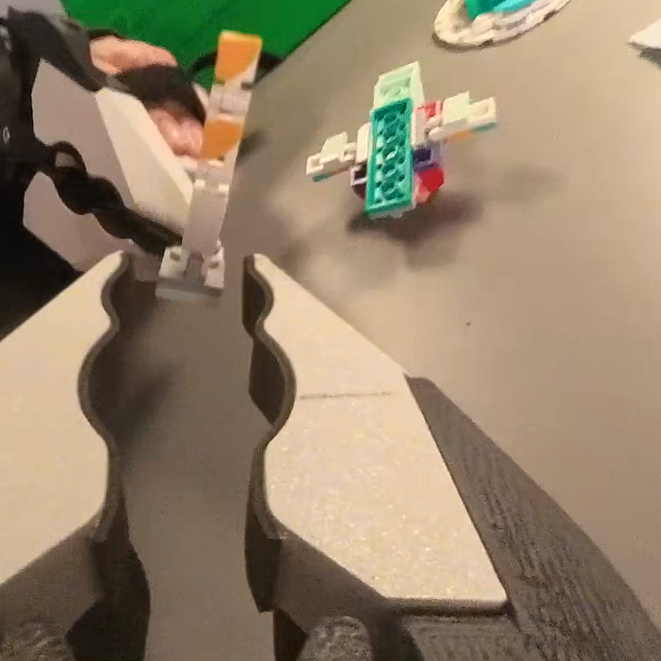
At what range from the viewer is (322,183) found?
28.1 centimetres

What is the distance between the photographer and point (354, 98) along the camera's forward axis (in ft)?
1.033

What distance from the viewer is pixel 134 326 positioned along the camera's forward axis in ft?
0.918

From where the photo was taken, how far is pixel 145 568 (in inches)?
7.59

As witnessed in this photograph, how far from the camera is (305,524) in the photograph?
74 mm

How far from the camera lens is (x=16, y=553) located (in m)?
0.062

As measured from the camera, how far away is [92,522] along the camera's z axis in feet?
0.221

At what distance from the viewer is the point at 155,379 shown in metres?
0.248
